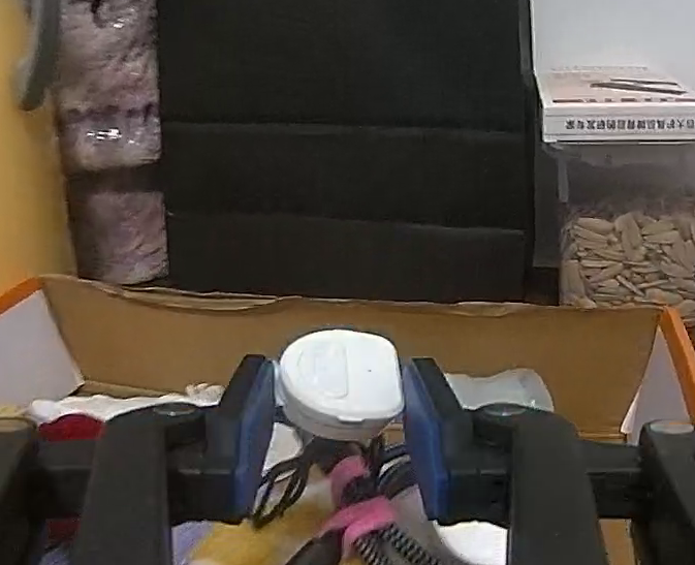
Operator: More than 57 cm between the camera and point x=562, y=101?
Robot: Nope
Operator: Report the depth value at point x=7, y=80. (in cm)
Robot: 41.1
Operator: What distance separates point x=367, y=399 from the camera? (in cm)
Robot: 13.8
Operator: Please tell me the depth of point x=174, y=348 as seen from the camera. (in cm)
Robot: 40.1
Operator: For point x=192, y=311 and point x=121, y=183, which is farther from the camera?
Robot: point x=121, y=183
